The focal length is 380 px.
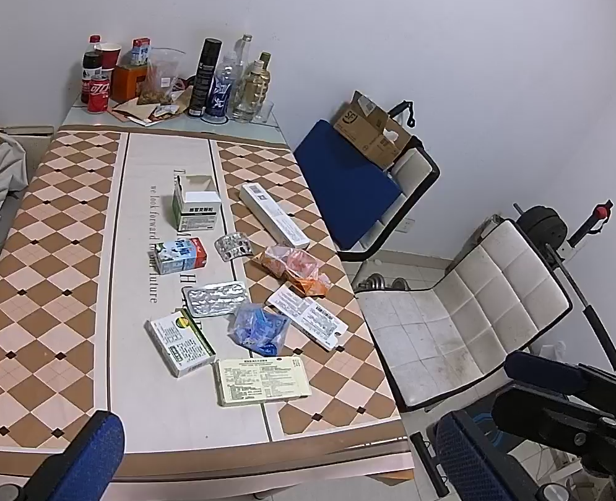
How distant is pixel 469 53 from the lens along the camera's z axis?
1287 millimetres

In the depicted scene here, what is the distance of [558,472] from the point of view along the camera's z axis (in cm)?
140.4

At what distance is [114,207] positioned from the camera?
71.2 centimetres

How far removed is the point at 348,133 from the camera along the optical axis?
134.5 cm

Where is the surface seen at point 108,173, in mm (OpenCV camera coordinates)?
(-460, -193, 786)

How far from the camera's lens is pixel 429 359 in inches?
46.87

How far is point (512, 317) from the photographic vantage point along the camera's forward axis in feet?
3.883

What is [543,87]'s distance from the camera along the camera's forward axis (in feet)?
4.717

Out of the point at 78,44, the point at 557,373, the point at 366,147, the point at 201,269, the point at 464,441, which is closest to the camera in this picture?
the point at 464,441

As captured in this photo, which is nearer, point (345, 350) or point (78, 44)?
point (345, 350)

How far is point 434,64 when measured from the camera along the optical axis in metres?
1.315

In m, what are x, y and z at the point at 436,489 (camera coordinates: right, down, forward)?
(0.545, 0.943, 1.244)

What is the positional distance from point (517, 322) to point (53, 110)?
5.885 feet

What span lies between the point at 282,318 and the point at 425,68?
1.183m

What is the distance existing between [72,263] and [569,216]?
97.23 inches

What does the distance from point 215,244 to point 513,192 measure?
1931 millimetres

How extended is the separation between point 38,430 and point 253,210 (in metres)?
0.628

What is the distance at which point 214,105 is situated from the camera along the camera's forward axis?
3.665 feet

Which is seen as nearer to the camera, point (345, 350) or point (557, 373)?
point (557, 373)

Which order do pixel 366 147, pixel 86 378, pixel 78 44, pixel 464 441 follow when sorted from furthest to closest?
pixel 366 147 > pixel 78 44 > pixel 86 378 > pixel 464 441

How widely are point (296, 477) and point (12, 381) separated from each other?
454mm

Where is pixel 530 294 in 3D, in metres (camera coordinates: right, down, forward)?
(0.777, 0.130, 1.146)
